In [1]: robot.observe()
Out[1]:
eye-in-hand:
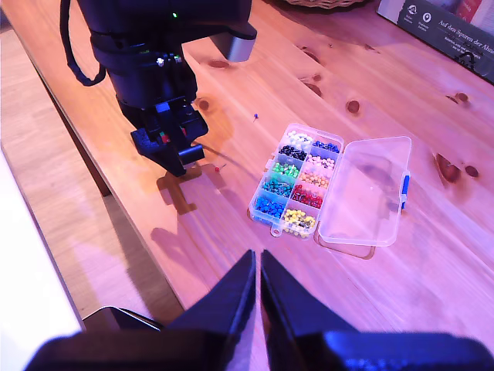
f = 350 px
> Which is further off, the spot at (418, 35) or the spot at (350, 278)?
The spot at (418, 35)
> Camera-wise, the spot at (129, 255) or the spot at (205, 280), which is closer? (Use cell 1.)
The spot at (205, 280)
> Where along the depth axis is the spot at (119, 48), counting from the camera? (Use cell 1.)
Around 236 millimetres
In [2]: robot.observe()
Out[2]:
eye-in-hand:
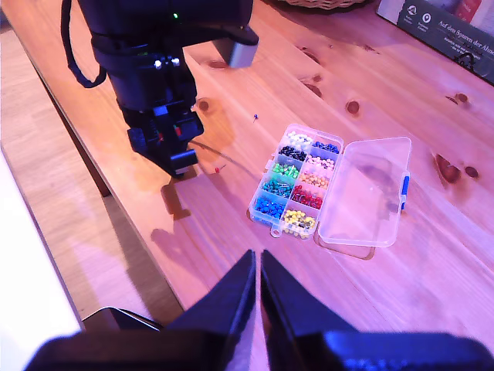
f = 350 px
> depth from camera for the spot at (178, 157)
Around 243 millimetres
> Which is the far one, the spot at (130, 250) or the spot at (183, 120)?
The spot at (130, 250)
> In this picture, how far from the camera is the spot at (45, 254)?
Around 296 millimetres
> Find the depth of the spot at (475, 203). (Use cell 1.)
Around 357 millimetres
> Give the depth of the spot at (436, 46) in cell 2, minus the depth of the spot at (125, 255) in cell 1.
-640 millimetres
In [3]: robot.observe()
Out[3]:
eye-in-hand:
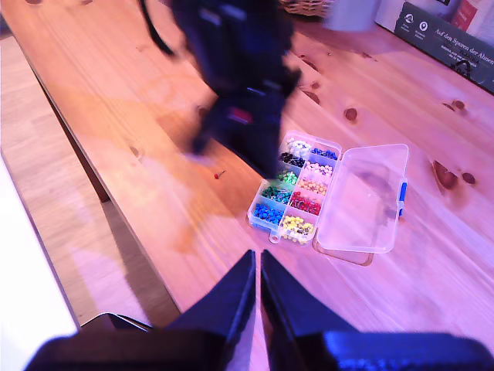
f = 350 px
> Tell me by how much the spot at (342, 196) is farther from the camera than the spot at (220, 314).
Around 276 millimetres
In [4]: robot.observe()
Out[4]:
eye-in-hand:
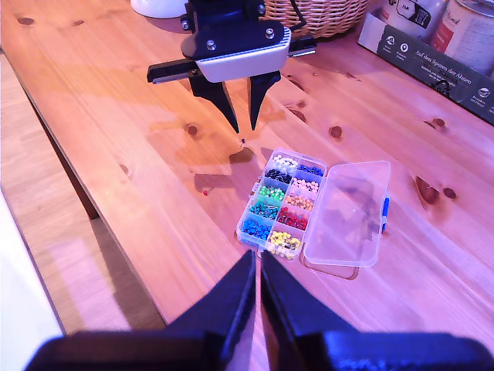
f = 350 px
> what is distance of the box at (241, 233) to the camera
Around 337 millimetres
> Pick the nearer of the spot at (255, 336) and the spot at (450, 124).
The spot at (255, 336)
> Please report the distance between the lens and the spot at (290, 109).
Around 477 millimetres
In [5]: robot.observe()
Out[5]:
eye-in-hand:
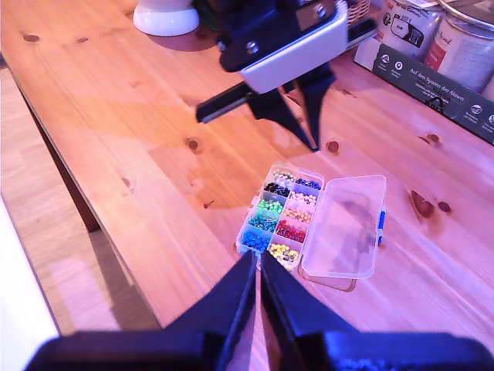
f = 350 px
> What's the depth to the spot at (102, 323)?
Around 1069 millimetres
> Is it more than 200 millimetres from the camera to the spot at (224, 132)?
Yes
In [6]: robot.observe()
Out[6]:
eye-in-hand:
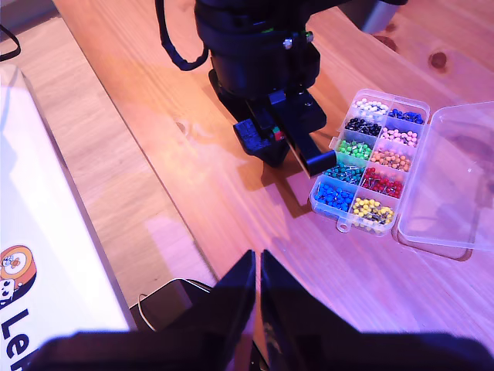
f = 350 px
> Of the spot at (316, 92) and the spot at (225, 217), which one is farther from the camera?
The spot at (316, 92)
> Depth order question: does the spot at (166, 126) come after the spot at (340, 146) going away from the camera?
Yes
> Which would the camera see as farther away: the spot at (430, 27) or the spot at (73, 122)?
The spot at (73, 122)
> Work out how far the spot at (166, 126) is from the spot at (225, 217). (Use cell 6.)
Around 123 millimetres
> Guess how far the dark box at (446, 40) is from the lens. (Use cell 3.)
Around 493 millimetres
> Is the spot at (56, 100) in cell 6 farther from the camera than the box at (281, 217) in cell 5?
Yes
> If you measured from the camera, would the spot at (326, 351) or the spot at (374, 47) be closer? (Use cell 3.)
The spot at (326, 351)
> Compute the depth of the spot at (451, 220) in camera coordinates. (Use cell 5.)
Around 395 millimetres
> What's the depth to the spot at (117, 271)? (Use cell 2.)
Around 1123 millimetres
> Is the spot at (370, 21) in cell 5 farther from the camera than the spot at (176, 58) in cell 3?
No
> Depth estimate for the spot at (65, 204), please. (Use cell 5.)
Around 1336 millimetres
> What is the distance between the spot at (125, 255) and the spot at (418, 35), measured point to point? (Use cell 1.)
Around 1018 millimetres
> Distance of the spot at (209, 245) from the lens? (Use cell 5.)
Around 352 millimetres
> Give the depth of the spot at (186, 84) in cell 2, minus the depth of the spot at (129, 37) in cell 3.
-248 millimetres
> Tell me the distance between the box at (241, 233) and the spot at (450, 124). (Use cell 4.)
Around 340 millimetres
